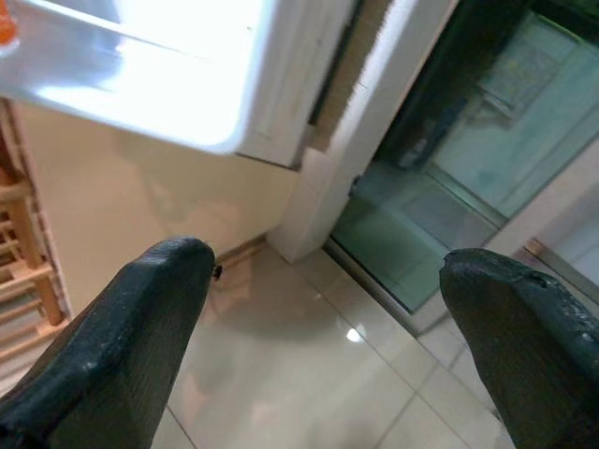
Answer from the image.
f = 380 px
Out of the spot at (314, 79) and the spot at (133, 355), closest to the camera is the spot at (133, 355).
Out of the spot at (521, 126) and the spot at (244, 351), closest to the camera is the spot at (244, 351).
The camera sees the spot at (391, 375) at a depth of 36.7 inches.
The distance from the camera to the spot at (280, 263) comes out to 41.0 inches.
The z-distance from the camera to the spot at (274, 218) is 38.3 inches.
